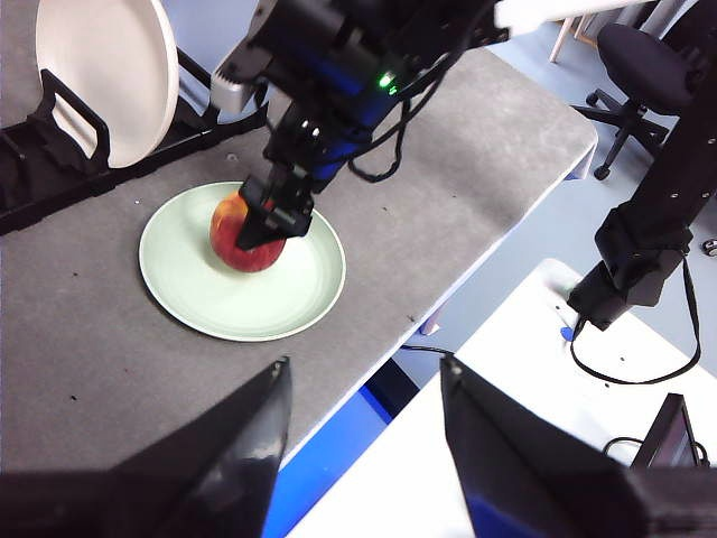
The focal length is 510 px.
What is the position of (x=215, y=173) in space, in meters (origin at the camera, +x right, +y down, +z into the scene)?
(-0.177, -0.113, 0.597)

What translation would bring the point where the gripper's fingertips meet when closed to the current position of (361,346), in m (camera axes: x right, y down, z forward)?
(-0.005, 0.051, 0.379)

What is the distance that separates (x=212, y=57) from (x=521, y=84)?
57.2 cm

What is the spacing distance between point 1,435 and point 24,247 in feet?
0.59

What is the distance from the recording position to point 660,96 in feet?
6.73

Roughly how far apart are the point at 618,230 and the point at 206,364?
42.6cm

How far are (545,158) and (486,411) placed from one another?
30.96 inches

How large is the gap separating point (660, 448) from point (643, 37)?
2427mm

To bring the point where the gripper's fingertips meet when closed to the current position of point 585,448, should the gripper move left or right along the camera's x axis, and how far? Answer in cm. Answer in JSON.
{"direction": "right", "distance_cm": 3.7}

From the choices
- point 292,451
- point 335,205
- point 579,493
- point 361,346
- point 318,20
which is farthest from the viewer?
point 335,205

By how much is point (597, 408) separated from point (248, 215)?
0.41m

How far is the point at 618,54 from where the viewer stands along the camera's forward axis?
211.1cm

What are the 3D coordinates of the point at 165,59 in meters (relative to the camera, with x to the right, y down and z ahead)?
(-0.183, -0.192, 0.466)

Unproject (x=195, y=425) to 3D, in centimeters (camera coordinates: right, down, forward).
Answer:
(-3.1, 2.9, 9.4)

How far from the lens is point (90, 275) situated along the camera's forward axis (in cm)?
47.8

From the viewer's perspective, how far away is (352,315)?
0.53 metres

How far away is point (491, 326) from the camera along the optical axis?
573mm

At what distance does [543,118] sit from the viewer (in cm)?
88.3

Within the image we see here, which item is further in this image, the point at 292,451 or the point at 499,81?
the point at 499,81

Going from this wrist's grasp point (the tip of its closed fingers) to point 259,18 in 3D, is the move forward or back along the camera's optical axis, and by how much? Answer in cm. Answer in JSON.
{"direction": "forward", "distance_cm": 18.9}

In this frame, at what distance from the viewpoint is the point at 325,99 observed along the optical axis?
0.36 metres

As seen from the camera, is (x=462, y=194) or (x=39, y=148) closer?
(x=39, y=148)

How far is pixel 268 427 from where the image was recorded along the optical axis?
107mm

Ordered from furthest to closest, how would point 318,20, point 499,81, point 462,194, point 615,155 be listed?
1. point 615,155
2. point 499,81
3. point 462,194
4. point 318,20

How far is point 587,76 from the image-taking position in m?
2.88

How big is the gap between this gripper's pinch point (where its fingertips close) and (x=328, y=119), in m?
0.28

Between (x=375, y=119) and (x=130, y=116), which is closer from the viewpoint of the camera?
(x=375, y=119)
